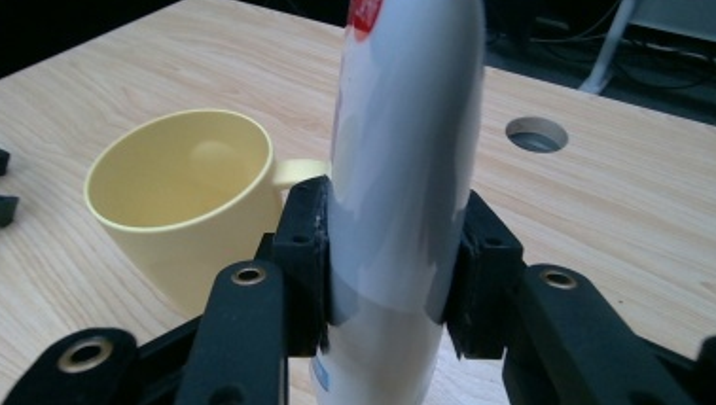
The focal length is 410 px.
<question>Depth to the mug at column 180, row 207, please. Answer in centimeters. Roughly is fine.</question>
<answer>24 centimeters</answer>
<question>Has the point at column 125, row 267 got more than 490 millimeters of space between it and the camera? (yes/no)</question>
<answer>no</answer>
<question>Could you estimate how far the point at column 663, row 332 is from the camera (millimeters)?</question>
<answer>228 millimeters</answer>
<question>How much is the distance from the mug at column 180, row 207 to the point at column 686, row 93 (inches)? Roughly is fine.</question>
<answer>73 inches</answer>
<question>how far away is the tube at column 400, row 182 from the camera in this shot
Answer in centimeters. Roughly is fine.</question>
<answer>7 centimeters</answer>
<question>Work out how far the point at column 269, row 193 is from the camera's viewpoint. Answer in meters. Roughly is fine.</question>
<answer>0.19 meters</answer>
